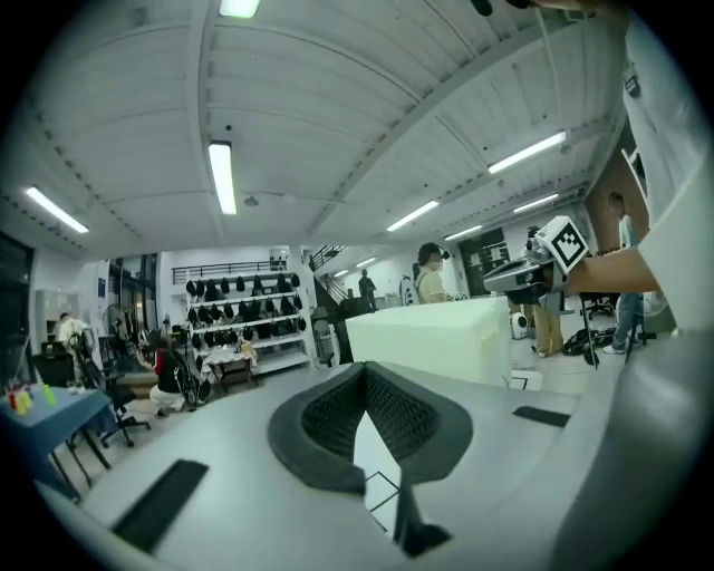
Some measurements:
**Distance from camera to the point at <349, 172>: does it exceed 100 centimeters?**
yes

